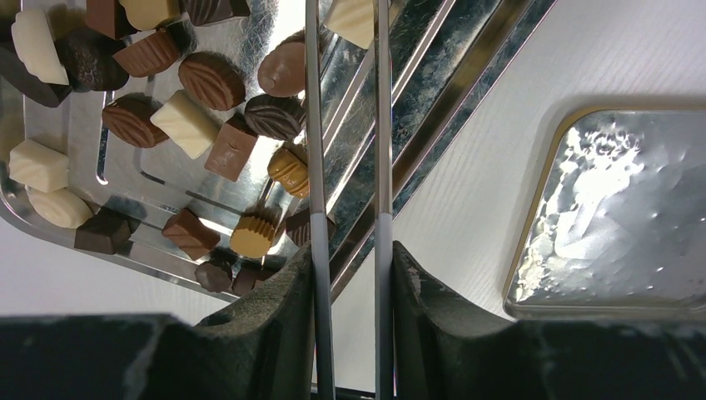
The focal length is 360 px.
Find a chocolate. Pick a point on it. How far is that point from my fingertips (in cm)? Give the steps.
Where the fingertips would meet: pixel (354, 246), depth ~ 14.9 cm
Chocolate: pixel (212, 81), depth ~ 19.2 cm
Ahead = object depth - fingertip depth = 19.2 - 14.9 = 4.3 cm
Right of the fingertips ~ -7.6 cm
Down from the fingertips ~ -8.3 cm
Straight-line distance = sqrt(ahead**2 + right**2 + down**2) = sqrt(4.3**2 + (-7.6)**2 + (-8.3)**2) = 12.0 cm
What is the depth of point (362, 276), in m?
0.295
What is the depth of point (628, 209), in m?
0.246
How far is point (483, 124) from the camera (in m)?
0.218
